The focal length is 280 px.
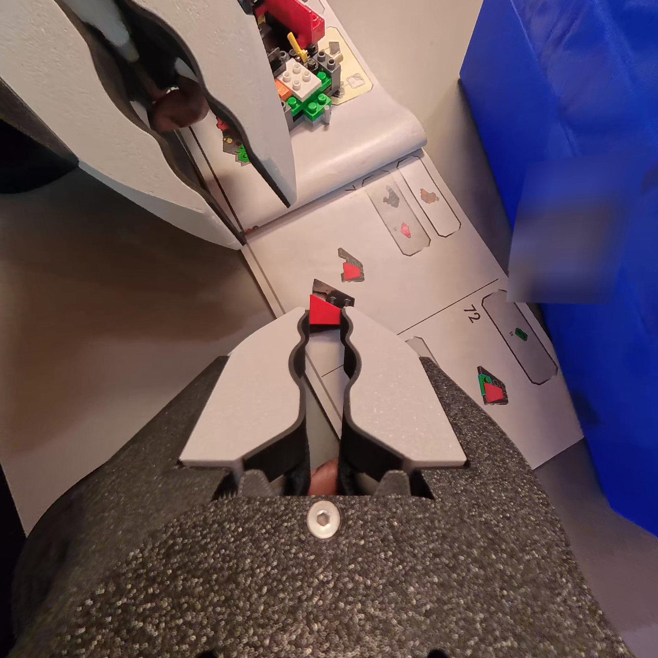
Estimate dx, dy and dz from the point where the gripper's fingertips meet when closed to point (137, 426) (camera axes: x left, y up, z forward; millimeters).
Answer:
(99, -60, 0)

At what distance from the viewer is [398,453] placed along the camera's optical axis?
6.5 cm

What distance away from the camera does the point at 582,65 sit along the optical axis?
0.330ft

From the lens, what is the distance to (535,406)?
14.5 cm

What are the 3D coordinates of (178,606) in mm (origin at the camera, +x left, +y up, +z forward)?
(22, -40, 40)

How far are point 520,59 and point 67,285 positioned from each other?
25.9 centimetres

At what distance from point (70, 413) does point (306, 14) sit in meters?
0.25

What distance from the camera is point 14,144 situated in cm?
15.4

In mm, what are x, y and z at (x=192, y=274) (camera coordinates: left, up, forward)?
(79, 31, 158)

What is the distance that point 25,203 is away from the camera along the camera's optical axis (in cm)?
16.5

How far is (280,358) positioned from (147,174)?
0.255 ft

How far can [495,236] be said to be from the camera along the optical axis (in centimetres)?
16.1

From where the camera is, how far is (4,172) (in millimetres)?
156

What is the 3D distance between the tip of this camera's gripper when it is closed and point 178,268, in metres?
0.09

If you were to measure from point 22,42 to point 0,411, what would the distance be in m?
0.17

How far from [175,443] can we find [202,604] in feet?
0.11

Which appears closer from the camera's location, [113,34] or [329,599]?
[329,599]

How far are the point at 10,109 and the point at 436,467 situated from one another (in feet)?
0.51

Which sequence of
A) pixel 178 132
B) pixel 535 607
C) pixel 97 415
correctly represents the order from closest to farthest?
pixel 535 607 < pixel 97 415 < pixel 178 132

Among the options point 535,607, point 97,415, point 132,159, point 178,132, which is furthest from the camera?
point 178,132

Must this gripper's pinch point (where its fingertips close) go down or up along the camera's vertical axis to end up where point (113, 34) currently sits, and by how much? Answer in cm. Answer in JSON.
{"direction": "up", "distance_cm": 10.1}

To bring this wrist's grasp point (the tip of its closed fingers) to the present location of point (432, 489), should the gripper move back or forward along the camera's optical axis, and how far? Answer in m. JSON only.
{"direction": "back", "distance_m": 0.086}

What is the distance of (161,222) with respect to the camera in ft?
0.54

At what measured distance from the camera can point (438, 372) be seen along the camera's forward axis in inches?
3.51

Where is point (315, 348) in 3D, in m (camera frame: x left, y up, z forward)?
(0.007, -0.010, 0.150)

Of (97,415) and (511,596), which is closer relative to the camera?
(511,596)

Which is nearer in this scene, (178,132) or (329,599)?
(329,599)
